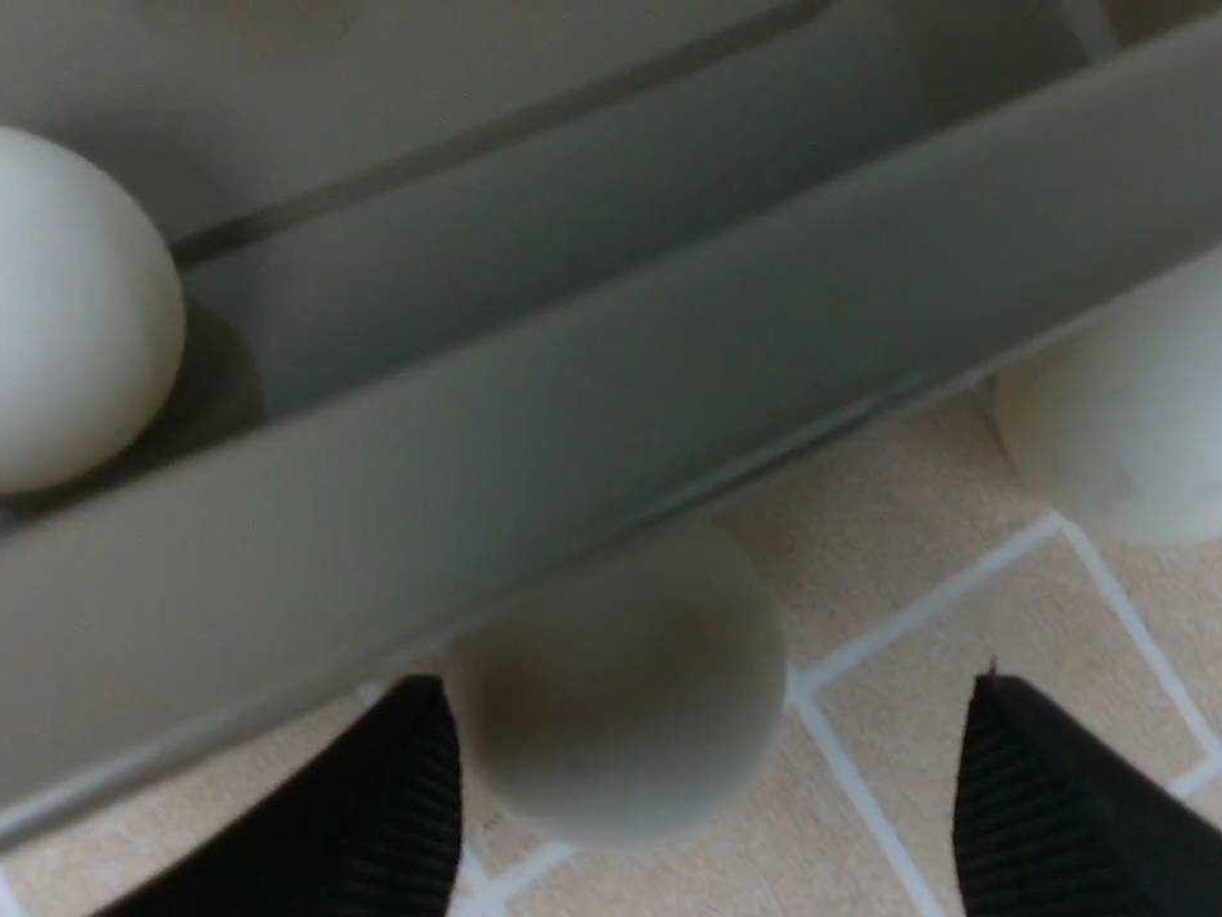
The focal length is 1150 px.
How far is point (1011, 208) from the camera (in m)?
0.076
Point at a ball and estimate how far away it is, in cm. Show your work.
Position in the image: (26, 284)
Edges: (27, 134), (27, 490)
Apparent span = 490 − 134 = 356 px
True span ≈ 3.7 cm
Distance from the camera = focal length × true span / apparent span = 1150 × 3.7 / 356 = 12.0 cm
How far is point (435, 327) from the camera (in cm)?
15.7
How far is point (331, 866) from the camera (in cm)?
8.2
